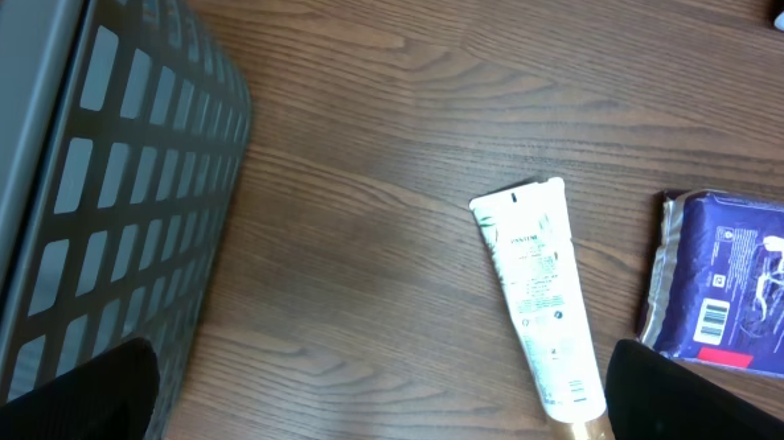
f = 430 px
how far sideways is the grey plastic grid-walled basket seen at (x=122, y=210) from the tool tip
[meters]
0.106 m to the left
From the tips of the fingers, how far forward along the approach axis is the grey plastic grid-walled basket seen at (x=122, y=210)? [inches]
3.5 in
